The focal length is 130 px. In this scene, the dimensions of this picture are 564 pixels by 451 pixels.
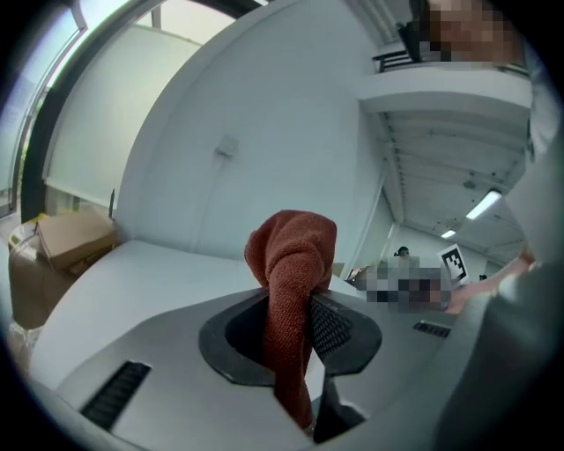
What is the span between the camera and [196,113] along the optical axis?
406mm

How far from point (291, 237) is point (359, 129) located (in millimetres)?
1598

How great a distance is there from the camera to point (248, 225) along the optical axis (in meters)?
0.707

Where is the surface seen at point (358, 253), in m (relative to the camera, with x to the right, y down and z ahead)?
(1.081, 0.423, 1.759)

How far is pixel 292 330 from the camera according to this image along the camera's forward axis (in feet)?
0.222

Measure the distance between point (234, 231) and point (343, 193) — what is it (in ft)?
3.316

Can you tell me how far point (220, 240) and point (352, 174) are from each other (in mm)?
1273

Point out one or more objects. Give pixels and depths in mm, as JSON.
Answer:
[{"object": "reddish cloth", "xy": [291, 255], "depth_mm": 90}]

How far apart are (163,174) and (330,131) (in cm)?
107.4

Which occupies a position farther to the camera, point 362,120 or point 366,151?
point 366,151

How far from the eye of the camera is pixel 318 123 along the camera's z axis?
0.780 metres

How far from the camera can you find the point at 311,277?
8.1cm

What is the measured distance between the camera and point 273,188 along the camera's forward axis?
733mm

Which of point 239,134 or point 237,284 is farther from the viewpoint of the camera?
point 239,134

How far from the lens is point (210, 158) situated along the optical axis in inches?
19.99

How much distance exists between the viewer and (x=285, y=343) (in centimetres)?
6.5

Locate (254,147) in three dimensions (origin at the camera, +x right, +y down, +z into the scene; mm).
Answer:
(-146, -383, 604)

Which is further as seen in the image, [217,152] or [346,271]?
[346,271]
